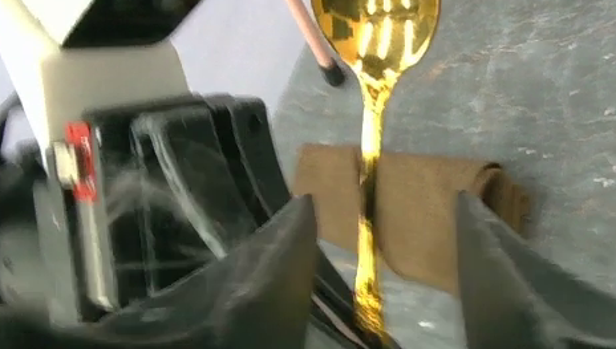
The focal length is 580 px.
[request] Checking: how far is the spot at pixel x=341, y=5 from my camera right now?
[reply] 14.2 centimetres
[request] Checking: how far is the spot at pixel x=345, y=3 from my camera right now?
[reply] 14.1 centimetres
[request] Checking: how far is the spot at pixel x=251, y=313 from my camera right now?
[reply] 8.0 centimetres
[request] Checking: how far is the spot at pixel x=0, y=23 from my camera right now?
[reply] 15.6 centimetres
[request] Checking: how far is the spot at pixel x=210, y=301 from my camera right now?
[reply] 8.5 centimetres
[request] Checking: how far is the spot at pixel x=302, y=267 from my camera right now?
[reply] 11.4 centimetres
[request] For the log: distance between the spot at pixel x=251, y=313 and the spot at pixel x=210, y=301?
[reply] 0.8 centimetres
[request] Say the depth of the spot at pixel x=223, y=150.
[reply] 17.6 centimetres
